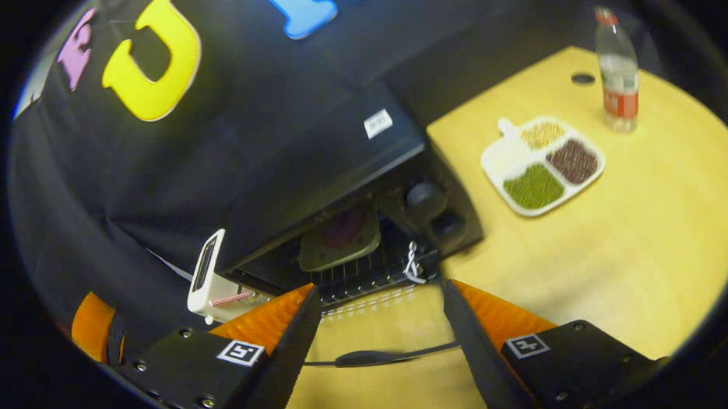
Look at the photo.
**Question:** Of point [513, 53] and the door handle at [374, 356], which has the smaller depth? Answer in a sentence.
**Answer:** In the comparison between point [513, 53] and the door handle at [374, 356], the closer to the camera is the door handle at [374, 356].

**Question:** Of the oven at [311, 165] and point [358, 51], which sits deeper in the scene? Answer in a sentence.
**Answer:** In terms of distance to the camera, between the oven at [311, 165] and point [358, 51] the larger belongs to point [358, 51].

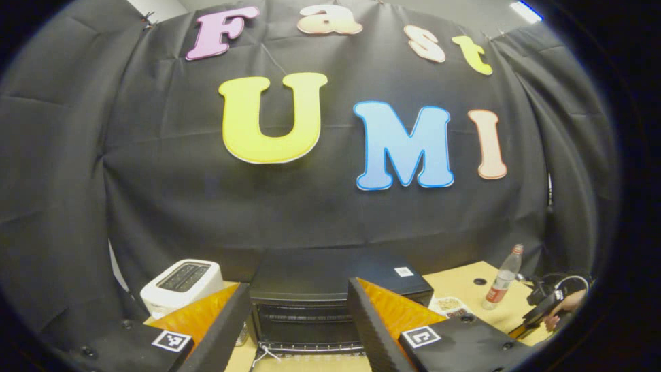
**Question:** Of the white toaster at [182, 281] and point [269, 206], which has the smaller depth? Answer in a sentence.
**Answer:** In the comparison between the white toaster at [182, 281] and point [269, 206], the closer to the camera is the white toaster at [182, 281].

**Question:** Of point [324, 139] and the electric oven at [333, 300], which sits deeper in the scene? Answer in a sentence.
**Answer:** In terms of distance to the camera, between point [324, 139] and the electric oven at [333, 300] the larger belongs to point [324, 139].

